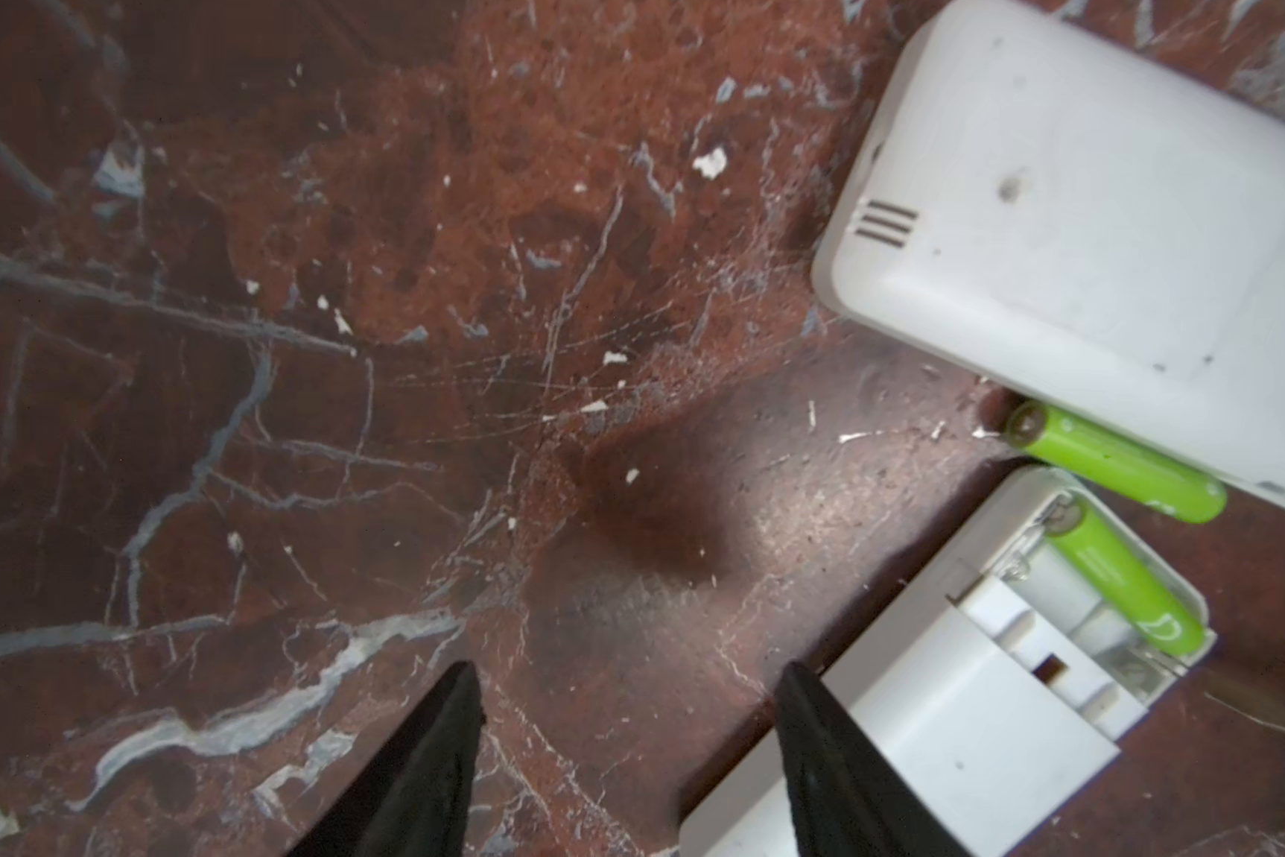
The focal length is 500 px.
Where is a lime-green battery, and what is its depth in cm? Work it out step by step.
Position in the image: (1081, 535)
Edge pixels: (1052, 507), (1196, 650)
Apparent span = √((1196 - 1052)² + (650 - 507)²) = 203 px
Real span ≈ 4.2 cm
Distance from the camera = focal length × real span / apparent span = 500 × 4.2 / 203 = 10.3 cm
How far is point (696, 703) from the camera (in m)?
0.128
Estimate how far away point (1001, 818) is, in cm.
11.2
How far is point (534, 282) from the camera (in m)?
0.108
